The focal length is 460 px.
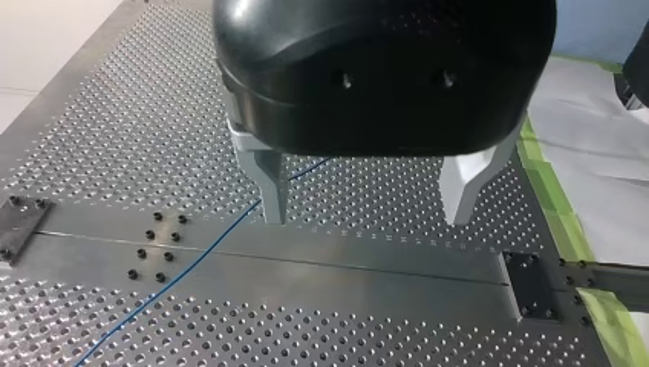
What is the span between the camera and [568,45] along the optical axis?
1204 millimetres

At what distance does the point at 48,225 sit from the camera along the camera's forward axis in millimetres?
555

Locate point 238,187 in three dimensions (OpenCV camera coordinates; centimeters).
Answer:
(-12.7, -1.5, 64.4)

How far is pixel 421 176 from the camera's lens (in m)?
0.71

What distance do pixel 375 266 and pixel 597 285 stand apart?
0.29 m

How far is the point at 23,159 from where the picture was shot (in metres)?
0.63

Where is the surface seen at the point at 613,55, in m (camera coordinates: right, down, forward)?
(0.715, -0.359, 1.177)

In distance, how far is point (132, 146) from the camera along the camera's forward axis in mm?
677

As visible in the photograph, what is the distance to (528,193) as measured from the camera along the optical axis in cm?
71.5

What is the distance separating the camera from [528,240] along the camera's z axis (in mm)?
642

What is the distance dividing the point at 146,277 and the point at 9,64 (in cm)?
172.2

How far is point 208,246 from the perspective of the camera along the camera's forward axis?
0.56 m

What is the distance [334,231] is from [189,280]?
0.626ft

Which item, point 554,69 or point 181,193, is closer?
point 181,193

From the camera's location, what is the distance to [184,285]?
520mm

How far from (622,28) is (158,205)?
1.23 m

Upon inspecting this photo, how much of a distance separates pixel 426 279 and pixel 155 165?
39.9 centimetres

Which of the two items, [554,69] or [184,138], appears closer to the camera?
[184,138]

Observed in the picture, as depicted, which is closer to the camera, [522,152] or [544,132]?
[522,152]

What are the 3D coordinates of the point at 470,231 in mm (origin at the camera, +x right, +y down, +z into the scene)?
(194, 46, 640)

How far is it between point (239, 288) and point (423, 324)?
212mm

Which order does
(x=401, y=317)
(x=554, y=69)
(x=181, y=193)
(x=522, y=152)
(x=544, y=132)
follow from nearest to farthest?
1. (x=401, y=317)
2. (x=181, y=193)
3. (x=522, y=152)
4. (x=544, y=132)
5. (x=554, y=69)

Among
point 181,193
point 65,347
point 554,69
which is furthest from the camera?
point 554,69
